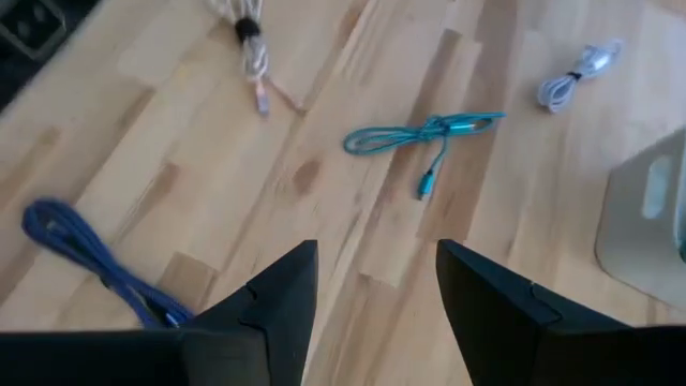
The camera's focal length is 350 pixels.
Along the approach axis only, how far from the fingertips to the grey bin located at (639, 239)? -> 15.0 centimeters
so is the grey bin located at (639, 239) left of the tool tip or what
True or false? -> false
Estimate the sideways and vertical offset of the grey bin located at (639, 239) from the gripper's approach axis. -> 22.2 centimeters right; 7.7 centimeters down
